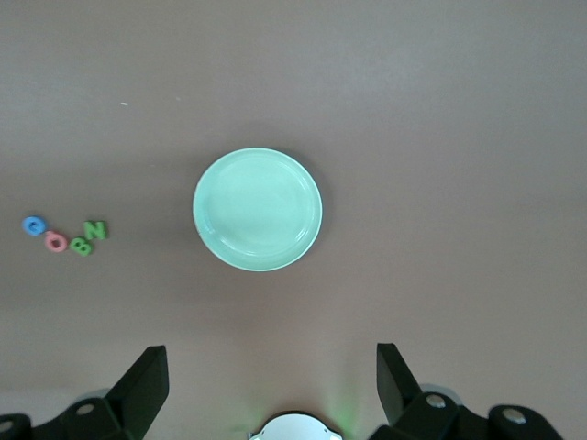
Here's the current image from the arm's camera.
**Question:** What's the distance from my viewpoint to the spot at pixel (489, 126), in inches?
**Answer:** 21 in.

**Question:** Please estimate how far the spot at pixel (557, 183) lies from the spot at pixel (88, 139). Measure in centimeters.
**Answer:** 73 cm.

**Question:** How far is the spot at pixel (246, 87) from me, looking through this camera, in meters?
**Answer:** 0.52 m.

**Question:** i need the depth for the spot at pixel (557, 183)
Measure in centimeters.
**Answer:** 55 cm.

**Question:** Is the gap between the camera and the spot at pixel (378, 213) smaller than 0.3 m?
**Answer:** No.

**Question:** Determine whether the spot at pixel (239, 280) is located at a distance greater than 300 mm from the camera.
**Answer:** Yes.

